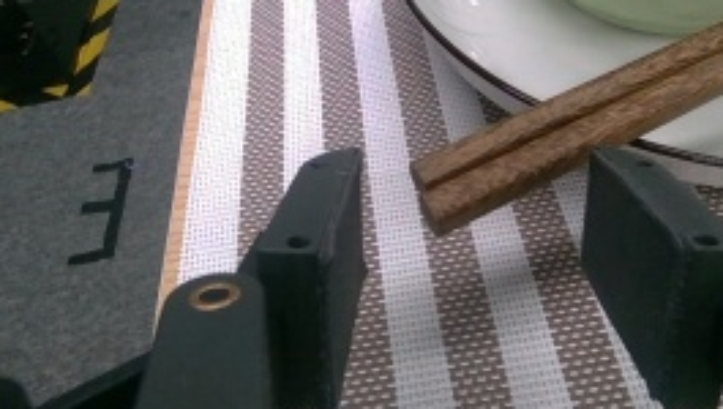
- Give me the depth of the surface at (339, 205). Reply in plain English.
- 82mm from the camera.
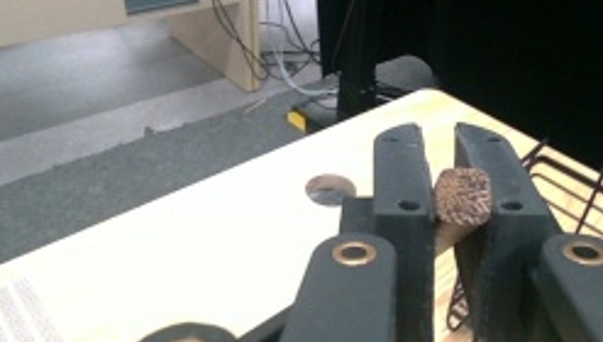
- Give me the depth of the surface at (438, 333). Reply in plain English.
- 388mm from the camera.
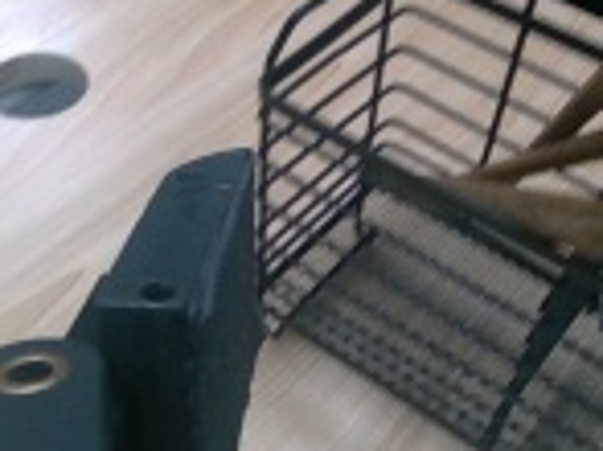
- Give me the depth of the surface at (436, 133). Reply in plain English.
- 429mm from the camera.
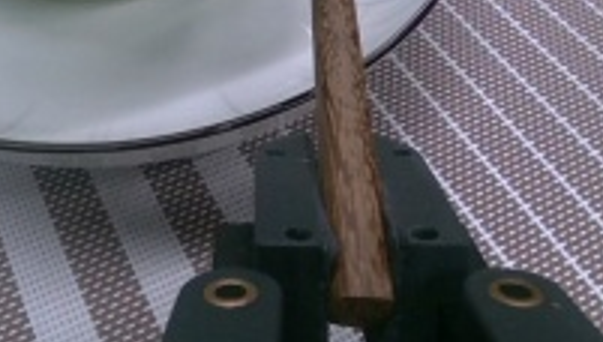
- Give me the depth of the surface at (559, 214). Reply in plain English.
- 152mm from the camera.
